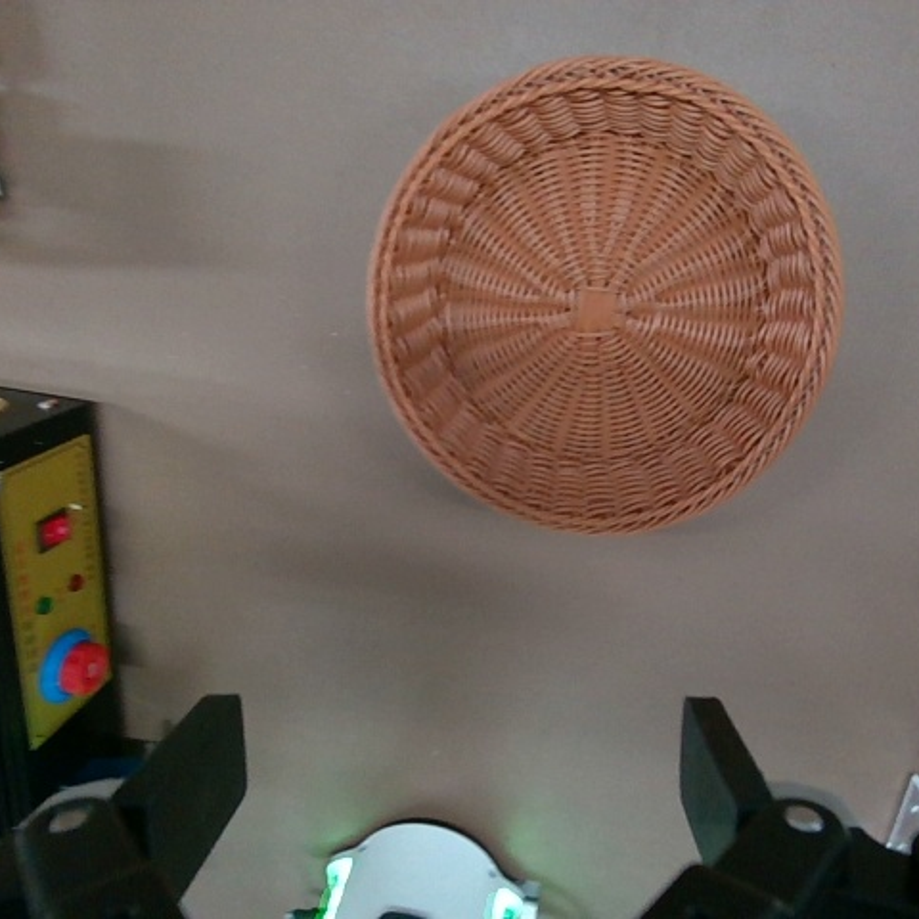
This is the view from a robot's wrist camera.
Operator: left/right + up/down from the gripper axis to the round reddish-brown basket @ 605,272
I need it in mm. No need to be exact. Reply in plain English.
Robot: That's 69 mm to the right and 126 mm up.
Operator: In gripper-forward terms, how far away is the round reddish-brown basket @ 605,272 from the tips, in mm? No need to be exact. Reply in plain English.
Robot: I'd say 356 mm.
